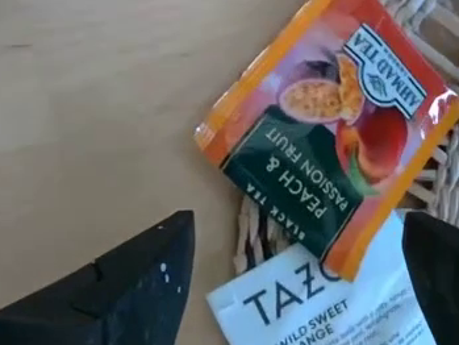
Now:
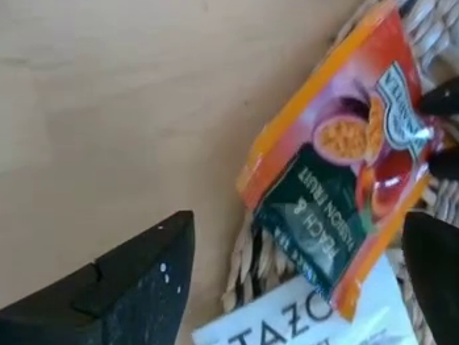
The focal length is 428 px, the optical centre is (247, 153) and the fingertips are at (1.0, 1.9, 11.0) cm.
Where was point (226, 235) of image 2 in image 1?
[232, 199]
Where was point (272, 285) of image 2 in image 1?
[282, 247]
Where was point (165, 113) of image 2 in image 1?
[159, 90]
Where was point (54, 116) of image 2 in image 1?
[57, 96]
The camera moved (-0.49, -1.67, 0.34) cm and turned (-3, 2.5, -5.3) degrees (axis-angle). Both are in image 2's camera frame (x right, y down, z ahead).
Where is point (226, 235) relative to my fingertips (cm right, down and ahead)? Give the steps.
Match in image 1: (232, 199)
Lens distortion: small
With the camera's turn undone = (232, 199) rotated by (3, -2.5, 5.3) degrees = (210, 174)
Disparity in y = 174 - 235 = -61 px
Pixels from centre = 174 - 153 = 21 px
Depth = (focal length * move down - pixels from centre * move ahead) / disparity = (428 * (-1.67) - 21 * 0.34) / (-61) = (-714.76 - 7.14) / (-61) = -721.9 / (-61) = 11.8 cm
Right of the camera = (x - centre x) * depth / focal length = (226 - 247) * 11.8 / 428 = -0.6 cm
Down from the camera = (y - centre y) * depth / focal length = (235 - 153) * 11.8 / 428 = 2.3 cm
From the fingertips = (right, down, depth) - fingertips = (-0.6, 2.3, 11.8) - (1.0, 1.9, 11.0) = (-1.6, 0.4, 0.8) cm
If I closed now, would that point be between the fingertips? maybe
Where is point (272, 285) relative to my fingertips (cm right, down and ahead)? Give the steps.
Match in image 1: (282, 247)
Lens distortion: small
With the camera's turn undone = (282, 247) rotated by (3, -2.5, 5.3) degrees = (255, 226)
Disparity in y = 226 - 285 = -59 px
Pixels from centre = 226 - 153 = 73 px
Depth = (focal length * move down - pixels from centre * move ahead) / disparity = (428 * (-1.67) - 73 * 0.34) / (-59) = (-714.76 - 24.82) / (-59) = -739.58 / (-59) = 12.5 cm
Right of the camera = (x - centre x) * depth / focal length = (272 - 247) * 12.5 / 428 = 0.7 cm
Down from the camera = (y - centre y) * depth / focal length = (285 - 153) * 12.5 / 428 = 3.9 cm
From the fingertips = (right, down, depth) - fingertips = (0.7, 3.9, 12.5) - (1.0, 1.9, 11.0) = (-0.3, 2.0, 1.5) cm
If I closed now, would that point be between the fingertips? no
